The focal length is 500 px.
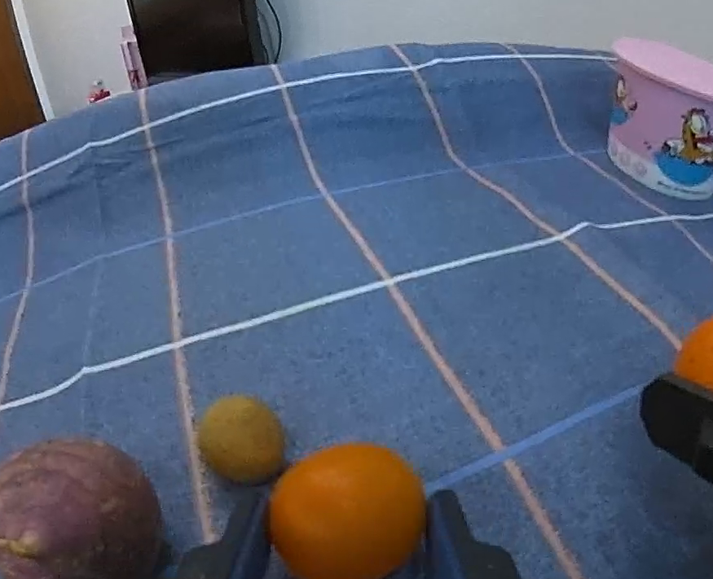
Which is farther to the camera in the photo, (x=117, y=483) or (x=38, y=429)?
(x=38, y=429)

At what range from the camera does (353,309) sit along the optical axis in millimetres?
196

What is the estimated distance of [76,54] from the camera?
2.603 m

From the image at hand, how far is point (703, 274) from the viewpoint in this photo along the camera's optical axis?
0.207 m

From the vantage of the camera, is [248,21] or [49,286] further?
[248,21]

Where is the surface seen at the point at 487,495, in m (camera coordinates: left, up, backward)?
(-0.037, -0.056, -0.127)

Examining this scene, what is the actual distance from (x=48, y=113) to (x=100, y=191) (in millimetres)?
4245

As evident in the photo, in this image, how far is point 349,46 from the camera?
4.321ft

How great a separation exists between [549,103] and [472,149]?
0.263 ft

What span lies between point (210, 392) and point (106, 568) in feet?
0.266

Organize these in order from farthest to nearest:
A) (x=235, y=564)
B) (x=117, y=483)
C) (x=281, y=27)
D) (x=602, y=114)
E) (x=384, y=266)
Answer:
(x=281, y=27), (x=602, y=114), (x=384, y=266), (x=117, y=483), (x=235, y=564)

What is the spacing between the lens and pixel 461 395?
0.157 m

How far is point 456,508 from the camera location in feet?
0.333

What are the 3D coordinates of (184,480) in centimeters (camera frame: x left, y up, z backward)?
(5.3, -5.7, -13.8)

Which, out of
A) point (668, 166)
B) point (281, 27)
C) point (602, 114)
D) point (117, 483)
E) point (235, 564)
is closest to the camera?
point (235, 564)

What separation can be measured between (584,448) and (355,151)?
0.727 ft

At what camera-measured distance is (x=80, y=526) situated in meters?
0.087

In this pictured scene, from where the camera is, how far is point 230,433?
130 millimetres

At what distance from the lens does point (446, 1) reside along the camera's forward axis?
1.043 meters

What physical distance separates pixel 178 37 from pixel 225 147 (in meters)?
1.621

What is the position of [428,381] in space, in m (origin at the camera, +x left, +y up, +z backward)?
(-0.024, -0.030, -0.163)

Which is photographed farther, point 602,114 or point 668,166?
point 602,114

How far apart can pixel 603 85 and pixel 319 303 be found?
299mm
